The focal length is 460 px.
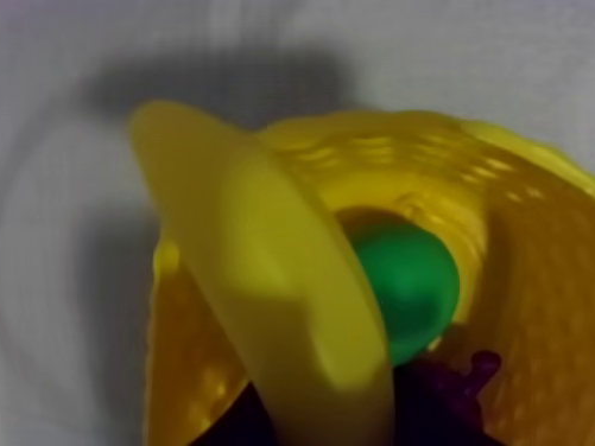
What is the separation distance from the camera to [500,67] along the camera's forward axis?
24.4 cm

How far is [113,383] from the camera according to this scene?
0.314 meters

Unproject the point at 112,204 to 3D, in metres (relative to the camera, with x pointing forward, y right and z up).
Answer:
(0.297, -0.127, 0.013)

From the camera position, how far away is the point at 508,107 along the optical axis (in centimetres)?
24.6

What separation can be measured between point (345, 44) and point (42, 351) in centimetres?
32.2

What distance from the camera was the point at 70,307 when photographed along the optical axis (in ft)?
1.019

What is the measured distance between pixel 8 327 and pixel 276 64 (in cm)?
30.3

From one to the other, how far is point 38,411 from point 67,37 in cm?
30.8

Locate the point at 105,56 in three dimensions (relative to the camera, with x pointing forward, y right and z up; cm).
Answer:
(28.7, -13.6, 11.6)

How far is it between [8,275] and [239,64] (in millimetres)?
248

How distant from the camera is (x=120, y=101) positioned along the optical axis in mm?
289

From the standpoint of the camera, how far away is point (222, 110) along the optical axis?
0.902 ft

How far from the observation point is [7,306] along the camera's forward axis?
1.061ft

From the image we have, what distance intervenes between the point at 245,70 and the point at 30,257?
0.710 feet

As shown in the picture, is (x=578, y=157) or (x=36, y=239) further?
(x=36, y=239)

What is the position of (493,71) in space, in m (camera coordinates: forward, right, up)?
(0.245, 0.116, 0.091)

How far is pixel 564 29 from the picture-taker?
0.232m

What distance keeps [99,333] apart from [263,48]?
0.756 ft

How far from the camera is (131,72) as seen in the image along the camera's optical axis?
286mm
